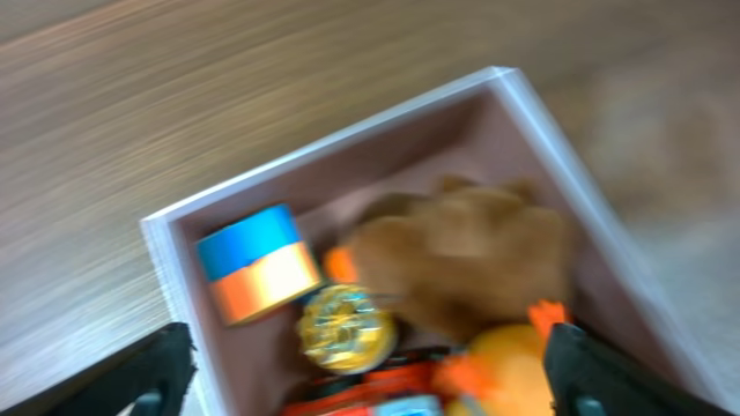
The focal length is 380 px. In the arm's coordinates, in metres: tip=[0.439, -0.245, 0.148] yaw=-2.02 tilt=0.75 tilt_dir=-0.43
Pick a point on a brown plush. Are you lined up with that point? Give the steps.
Brown plush: at (460, 258)
Going straight down, the gripper lands at: (371, 331)
Error right in the image ~ 0.042 m
Error up in the image ~ 0.033 m
Image right, in the arm's axes = (cos(yaw), sin(yaw)) = (cos(-2.02), sin(-2.02)) = (-0.434, -0.901)
Image up, in the arm's axes = (-sin(yaw), cos(yaw)) = (0.901, -0.434)
Move = error right * image right + error up * image up = 0.042 * (-0.434, -0.901) + 0.033 * (0.901, -0.434) = (0.012, -0.052) m
New position = tip + move = (0.439, -0.245) + (0.012, -0.052) = (0.451, -0.297) m
Length of the move = sqrt(0.012**2 + (-0.052)**2) = 0.053 m
Lined up (within 0.02 m)? 0.053 >= 0.02, so no
